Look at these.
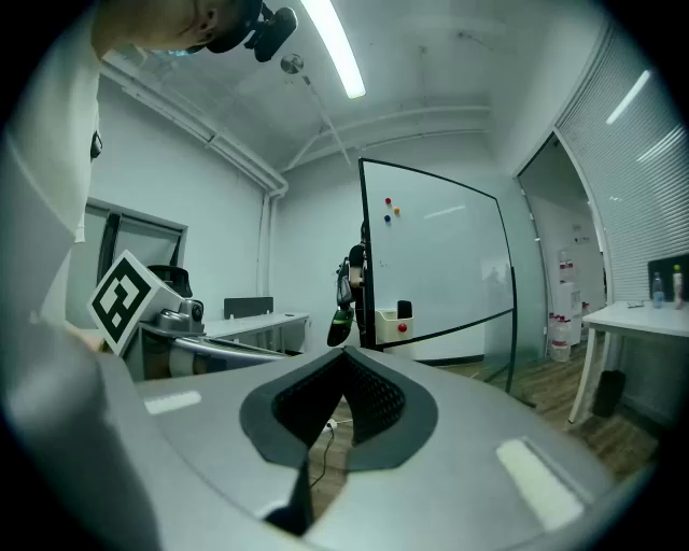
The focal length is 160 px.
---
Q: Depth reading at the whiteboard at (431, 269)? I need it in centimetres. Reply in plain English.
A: Roughly 72.8 centimeters.
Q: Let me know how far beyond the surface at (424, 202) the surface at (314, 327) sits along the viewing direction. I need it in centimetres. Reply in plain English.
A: 149.5 centimeters more distance.
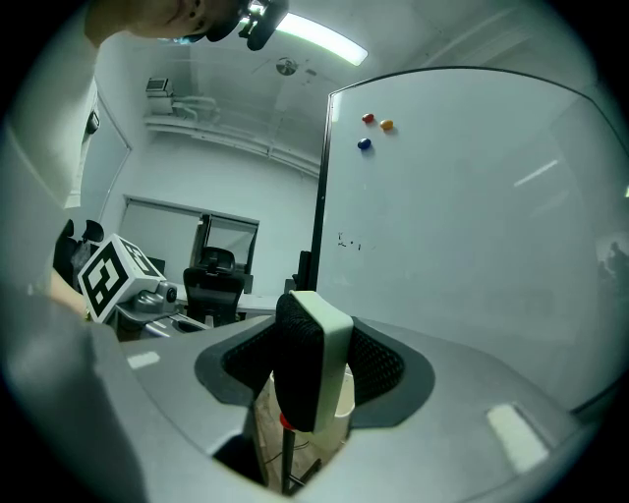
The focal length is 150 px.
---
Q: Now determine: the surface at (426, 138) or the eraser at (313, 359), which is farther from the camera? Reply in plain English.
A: The surface at (426, 138), I'd say.
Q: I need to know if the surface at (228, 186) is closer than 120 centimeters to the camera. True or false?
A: False
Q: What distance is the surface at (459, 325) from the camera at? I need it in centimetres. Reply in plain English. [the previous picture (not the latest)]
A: Maybe 73.1 centimeters.
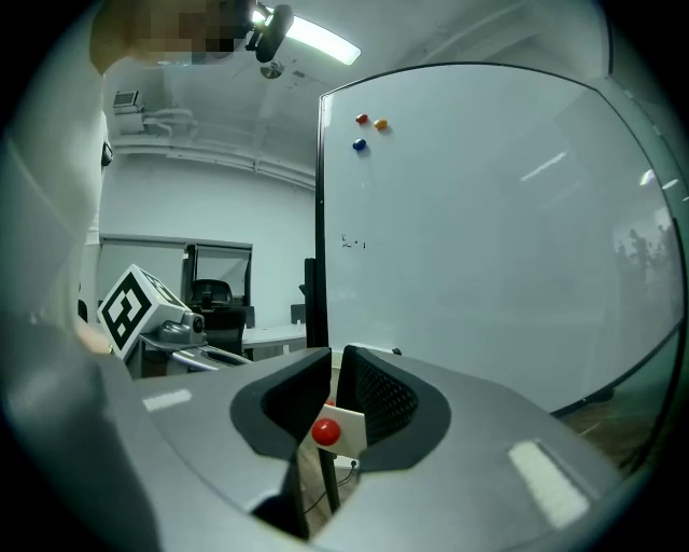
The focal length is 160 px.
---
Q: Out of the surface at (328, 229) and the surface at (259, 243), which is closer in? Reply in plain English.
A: Pretty sure it's the surface at (328, 229).
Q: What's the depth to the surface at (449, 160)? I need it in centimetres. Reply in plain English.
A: It's roughly 22.2 centimeters from the lens.
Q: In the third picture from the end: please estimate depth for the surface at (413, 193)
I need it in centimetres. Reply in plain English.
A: It's roughly 76.8 centimeters from the lens.
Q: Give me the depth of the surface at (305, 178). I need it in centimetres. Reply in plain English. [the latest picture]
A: The surface at (305, 178) sits about 216.9 centimeters away.
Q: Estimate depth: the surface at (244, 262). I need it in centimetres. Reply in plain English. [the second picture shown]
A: Approximately 222.3 centimeters.
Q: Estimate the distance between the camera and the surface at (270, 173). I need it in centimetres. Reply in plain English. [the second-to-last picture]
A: It's 223.9 centimeters away.
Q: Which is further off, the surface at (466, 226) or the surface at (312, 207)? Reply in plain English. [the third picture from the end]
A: That would be the surface at (312, 207).
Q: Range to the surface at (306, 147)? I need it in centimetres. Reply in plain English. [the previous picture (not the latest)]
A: The surface at (306, 147) sits about 231.2 centimeters away.
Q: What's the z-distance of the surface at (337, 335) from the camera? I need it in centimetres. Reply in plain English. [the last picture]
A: Somewhere near 26.3 centimeters.
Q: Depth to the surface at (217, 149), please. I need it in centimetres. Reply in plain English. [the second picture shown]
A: About 186.7 centimeters from the camera.
